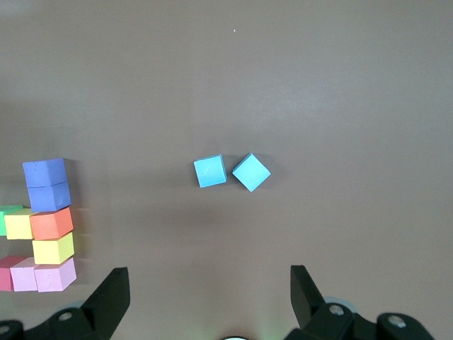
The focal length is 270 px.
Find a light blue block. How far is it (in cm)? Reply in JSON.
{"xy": [250, 171], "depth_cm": 60.7}
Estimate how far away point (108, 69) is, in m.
0.641
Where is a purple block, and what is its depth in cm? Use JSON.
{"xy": [23, 272], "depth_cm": 66.2}
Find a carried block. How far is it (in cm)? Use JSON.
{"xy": [47, 173], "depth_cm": 62.4}
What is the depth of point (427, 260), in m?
0.667
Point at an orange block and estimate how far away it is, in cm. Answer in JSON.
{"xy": [49, 226], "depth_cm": 64.5}
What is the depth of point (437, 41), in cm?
59.0
